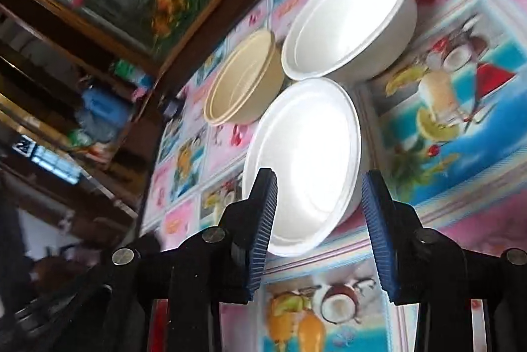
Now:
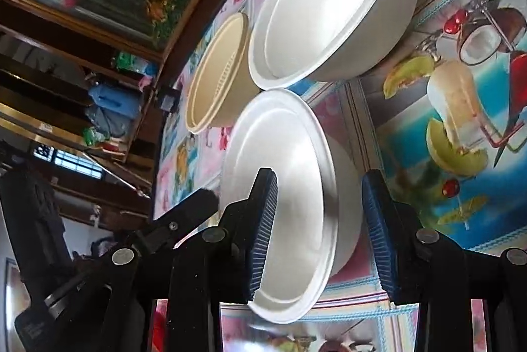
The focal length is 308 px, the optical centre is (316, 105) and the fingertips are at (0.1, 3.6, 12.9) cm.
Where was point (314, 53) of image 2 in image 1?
[333, 60]
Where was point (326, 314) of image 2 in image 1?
[332, 262]
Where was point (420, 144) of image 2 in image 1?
[412, 124]
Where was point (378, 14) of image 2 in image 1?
[387, 36]
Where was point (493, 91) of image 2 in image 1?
[464, 87]
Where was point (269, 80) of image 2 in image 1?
[300, 73]
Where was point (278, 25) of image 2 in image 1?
[305, 38]
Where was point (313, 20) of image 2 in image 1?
[332, 37]
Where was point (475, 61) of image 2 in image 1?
[453, 69]
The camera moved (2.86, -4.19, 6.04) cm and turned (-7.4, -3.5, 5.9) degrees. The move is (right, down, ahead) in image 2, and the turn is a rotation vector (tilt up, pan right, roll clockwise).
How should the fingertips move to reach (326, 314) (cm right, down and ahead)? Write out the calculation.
Match in image 1: (332, 262)
Lens distortion: too large to triangulate
Estimated depth ≈ 15.6 cm
Right of the camera ≈ 0.6 cm
Down from the camera ≈ 12.8 cm
From the fingertips = (right, down, depth) − fingertips = (0.6, 12.8, 15.6) − (0.1, 3.6, 12.9) = (0.5, 9.2, 2.7) cm
Between the fingers? no
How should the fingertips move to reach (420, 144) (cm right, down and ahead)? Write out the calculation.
Match in image 1: (412, 124)
Lens distortion: small
Corrected for the turn = (412, 124) rotated by (7.4, 3.5, -5.9) degrees = (433, 73)
Parallax in y = 73 − 144 = -71 px
Pixels from centre = 73 − 105 = -32 px
Depth = (focal length × move down − pixels from centre × move ahead) / parallax = (308 × (-4.19) − (-32) × 6.04) / (-71) = (-1290.52 − (-193.28)) / (-71) = -1097.24 / (-71) = 15.5 cm
Right of the camera ≈ 5.5 cm
Down from the camera ≈ 2.1 cm
From the fingertips = (right, down, depth) − fingertips = (5.5, 2.1, 15.5) − (0.1, 3.6, 12.9) = (5.4, -1.5, 2.6) cm
Between the fingers? no
